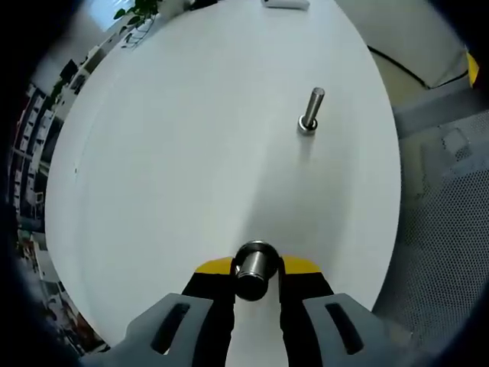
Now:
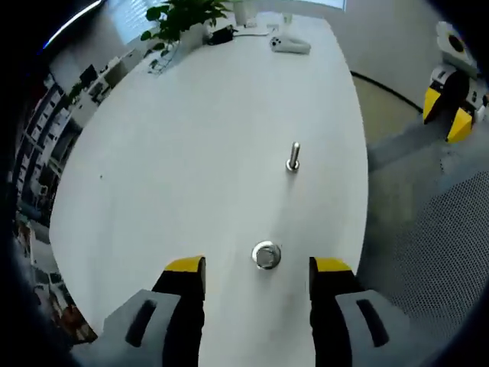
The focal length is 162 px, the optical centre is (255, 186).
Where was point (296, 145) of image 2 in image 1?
[319, 93]
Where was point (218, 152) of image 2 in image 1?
[202, 115]
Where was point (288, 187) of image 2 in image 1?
[302, 153]
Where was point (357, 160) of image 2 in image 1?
[383, 123]
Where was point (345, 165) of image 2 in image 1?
[371, 128]
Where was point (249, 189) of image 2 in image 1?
[248, 162]
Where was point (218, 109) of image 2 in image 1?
[201, 66]
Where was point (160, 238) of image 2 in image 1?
[139, 238]
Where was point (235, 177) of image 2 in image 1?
[227, 146]
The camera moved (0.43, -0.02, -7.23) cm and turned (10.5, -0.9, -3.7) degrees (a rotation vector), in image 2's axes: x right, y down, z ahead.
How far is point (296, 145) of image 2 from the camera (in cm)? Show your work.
Match in image 1: (319, 93)
Lens distortion: too large to triangulate
Depth by eye ≈ 18.5 cm
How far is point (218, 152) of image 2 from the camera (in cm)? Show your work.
Match in image 1: (202, 115)
Lens distortion: too large to triangulate
Depth by eye ≈ 26.7 cm
